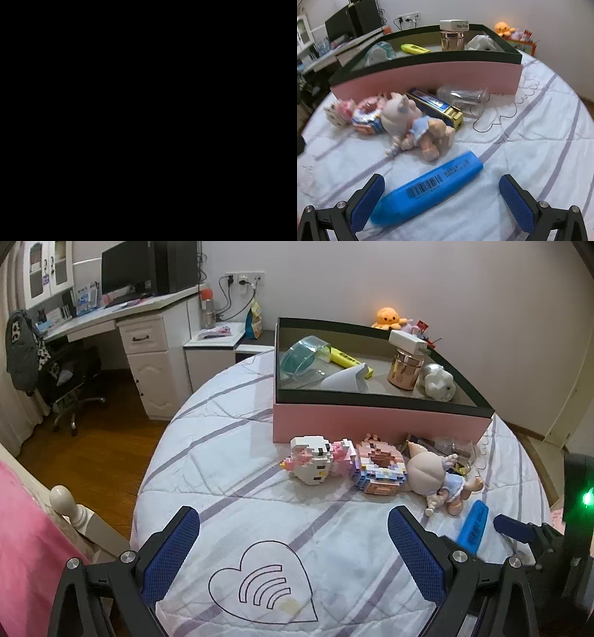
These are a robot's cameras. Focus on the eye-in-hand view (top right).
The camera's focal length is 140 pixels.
Question: How far is the blue highlighter at 427,190 from point 334,135 in inches? No need to be exact. Reply in plain English.
Answer: Somewhere around 6 inches.

Question: Estimate the real-world distance between point 435,50 and point 544,133. (Unit: inches) No need to be exact. Reply in plain English.
Answer: 11 inches or so.

Question: Tell me the distance from the viewpoint to the blue highlighter at 427,190. (Unit: inches) No need to be exact. Reply in plain English.
Answer: The camera is 3 inches from the blue highlighter at 427,190.

Question: From this vantage point, how far off is point 388,160 in inches? No need to be exact. Reply in plain English.
Answer: That's 5 inches.

Question: What's the depth to point 515,198 in inches? No need to be exact. Reply in plain English.
Answer: That's 3 inches.

Question: whats closer to the camera point 544,133 or point 334,135
Reply in plain English.
Answer: Point 544,133, I think.

Question: Am I right that point 382,233 is closer to the camera than point 435,50, or not? Return a boolean.
Answer: true

Question: Give the depth of point 427,91 relative to the camera. (Unit: inches) No need to be exact. Reply in plain English.
Answer: 7 inches.

